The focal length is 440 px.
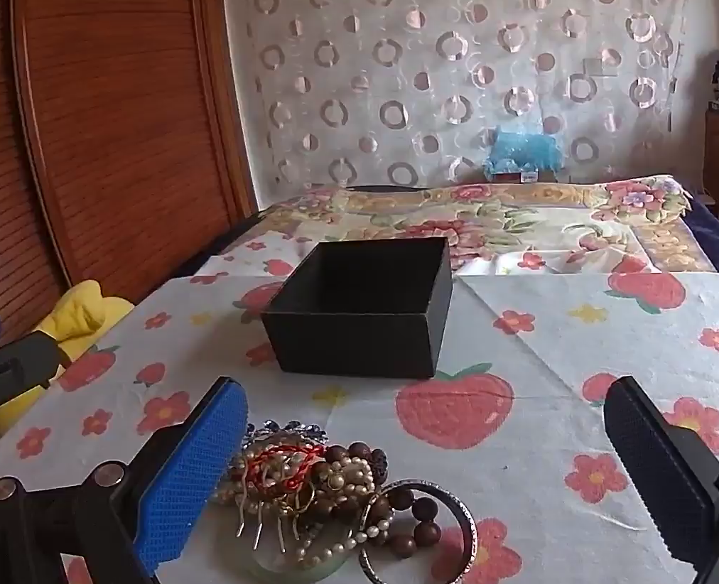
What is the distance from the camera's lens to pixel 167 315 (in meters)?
0.474

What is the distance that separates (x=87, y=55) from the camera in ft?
2.645

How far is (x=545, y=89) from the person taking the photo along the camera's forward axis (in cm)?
179.4

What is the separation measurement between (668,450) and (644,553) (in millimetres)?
155

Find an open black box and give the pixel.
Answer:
(369,307)

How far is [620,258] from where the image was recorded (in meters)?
0.776

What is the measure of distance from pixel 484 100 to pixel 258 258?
4.683ft

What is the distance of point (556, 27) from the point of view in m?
1.604

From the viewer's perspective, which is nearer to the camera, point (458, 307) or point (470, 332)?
point (470, 332)

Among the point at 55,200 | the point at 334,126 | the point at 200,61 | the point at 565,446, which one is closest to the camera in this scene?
the point at 565,446

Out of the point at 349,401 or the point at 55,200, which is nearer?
the point at 349,401

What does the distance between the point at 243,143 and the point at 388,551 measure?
96.93 inches

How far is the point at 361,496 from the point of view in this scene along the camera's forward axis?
0.209 meters

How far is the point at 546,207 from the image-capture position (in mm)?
1244

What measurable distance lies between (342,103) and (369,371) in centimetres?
206.2

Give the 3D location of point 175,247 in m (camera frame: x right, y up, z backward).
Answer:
(-0.552, 0.122, -1.216)

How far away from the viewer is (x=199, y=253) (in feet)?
4.113

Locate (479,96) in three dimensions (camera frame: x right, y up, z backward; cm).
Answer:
(56.0, 94.4, -191.1)
